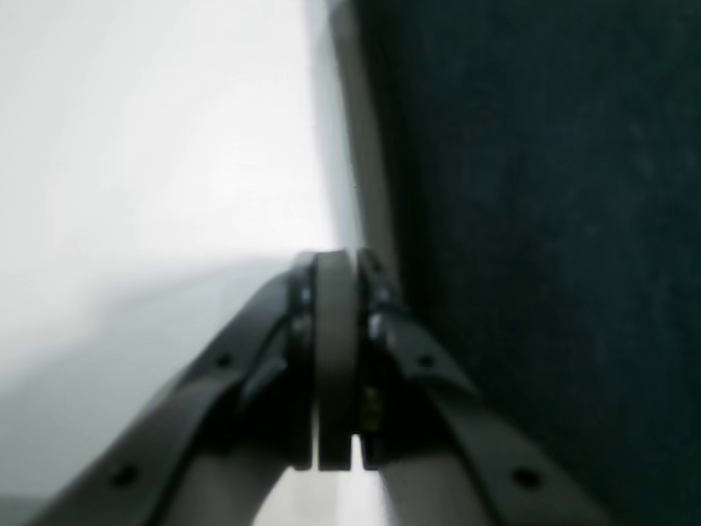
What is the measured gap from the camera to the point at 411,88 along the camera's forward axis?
0.434ft

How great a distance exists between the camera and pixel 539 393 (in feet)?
0.431

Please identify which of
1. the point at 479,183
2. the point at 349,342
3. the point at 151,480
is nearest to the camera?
the point at 151,480

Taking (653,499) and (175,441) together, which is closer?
(175,441)

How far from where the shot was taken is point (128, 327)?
0.361 ft

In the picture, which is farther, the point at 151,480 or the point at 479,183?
the point at 479,183

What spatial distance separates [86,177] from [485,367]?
0.337 feet

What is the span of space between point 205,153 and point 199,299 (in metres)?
0.034

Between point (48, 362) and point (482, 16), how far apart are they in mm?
138

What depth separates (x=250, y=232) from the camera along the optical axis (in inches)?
4.70

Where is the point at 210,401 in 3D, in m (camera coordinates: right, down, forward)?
(-0.020, 0.020, 0.073)

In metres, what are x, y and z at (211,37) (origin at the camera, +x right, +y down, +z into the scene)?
(-0.033, -0.052, 0.120)

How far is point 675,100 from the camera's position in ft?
0.541

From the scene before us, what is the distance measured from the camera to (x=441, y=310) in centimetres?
12.5

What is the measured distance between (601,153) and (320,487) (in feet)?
0.394

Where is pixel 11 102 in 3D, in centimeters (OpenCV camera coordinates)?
(-7.2, -3.4, 10.6)

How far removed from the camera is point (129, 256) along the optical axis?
11.1 cm

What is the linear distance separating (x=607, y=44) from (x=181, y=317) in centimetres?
14.3

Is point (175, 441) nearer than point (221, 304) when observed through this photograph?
Yes

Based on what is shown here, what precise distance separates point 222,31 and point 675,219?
138 mm

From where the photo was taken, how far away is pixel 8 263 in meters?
0.104

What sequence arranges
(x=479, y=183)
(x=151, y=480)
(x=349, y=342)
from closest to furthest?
(x=151, y=480)
(x=349, y=342)
(x=479, y=183)

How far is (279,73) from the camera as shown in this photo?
4.89 inches
